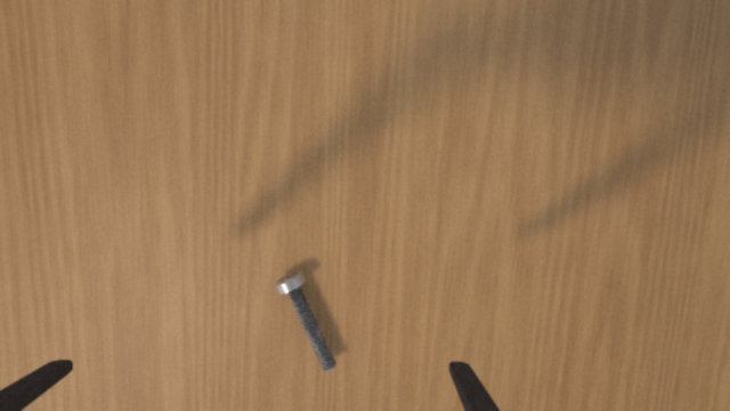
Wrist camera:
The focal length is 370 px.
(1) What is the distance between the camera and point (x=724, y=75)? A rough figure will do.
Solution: roughly 14 centimetres
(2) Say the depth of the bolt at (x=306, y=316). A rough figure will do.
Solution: roughly 14 centimetres
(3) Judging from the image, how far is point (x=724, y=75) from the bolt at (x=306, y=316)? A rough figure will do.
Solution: roughly 19 centimetres
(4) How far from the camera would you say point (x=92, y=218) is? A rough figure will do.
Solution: roughly 15 centimetres
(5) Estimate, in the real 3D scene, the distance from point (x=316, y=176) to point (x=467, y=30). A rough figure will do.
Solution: roughly 8 centimetres
